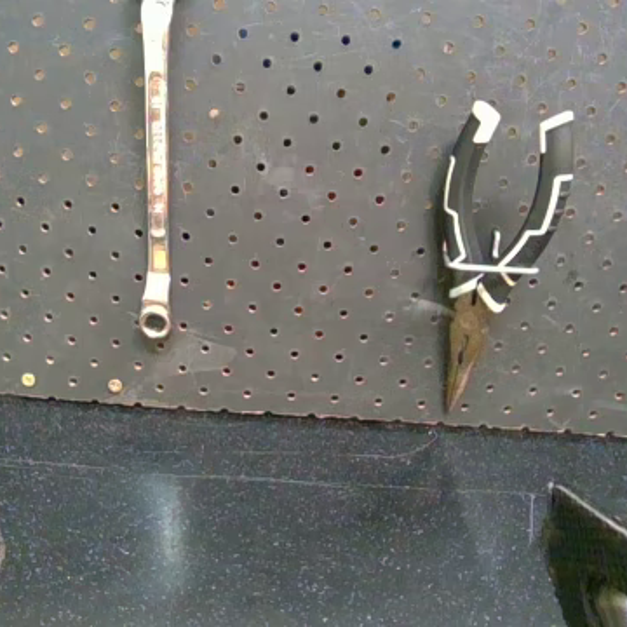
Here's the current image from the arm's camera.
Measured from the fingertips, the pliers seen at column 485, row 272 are 8.8 in away.
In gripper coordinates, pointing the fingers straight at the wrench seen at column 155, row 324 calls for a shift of 2.9 in left and 3.0 in down.
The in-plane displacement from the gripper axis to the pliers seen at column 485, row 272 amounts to 3.9 in right and 1.3 in down.
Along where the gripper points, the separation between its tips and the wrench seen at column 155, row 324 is 8.4 in.
